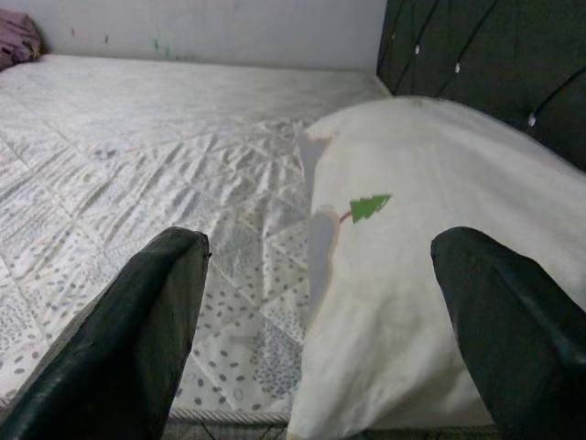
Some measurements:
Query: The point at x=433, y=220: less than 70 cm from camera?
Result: yes
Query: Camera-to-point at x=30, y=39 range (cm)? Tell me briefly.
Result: Around 130.1 cm.
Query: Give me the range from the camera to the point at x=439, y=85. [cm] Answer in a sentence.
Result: I'd say 81.9 cm.
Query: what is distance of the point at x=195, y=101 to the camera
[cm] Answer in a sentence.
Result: I'd say 102.9 cm.
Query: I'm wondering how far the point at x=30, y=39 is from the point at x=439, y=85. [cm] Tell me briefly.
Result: About 137.3 cm apart.
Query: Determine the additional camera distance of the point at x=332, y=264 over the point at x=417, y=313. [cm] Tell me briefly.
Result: By about 6.4 cm.
